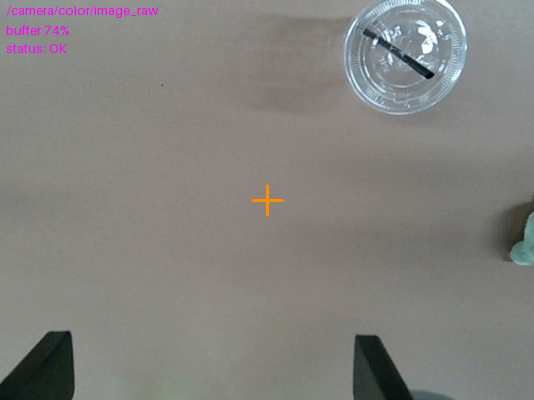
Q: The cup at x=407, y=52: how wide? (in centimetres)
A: 9.9 cm or so.
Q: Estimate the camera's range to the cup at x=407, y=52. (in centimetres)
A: Roughly 38.4 cm.
